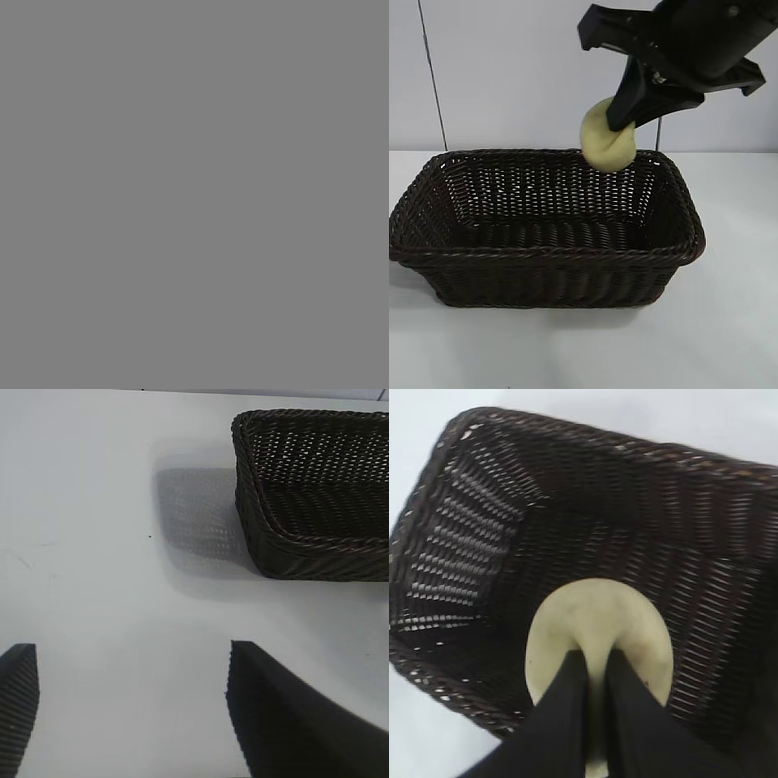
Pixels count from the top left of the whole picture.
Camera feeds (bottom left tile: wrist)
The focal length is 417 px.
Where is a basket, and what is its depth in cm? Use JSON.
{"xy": [314, 544], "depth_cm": 35.6}
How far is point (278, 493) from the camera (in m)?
0.517
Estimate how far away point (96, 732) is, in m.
0.339
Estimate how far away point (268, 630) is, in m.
0.409
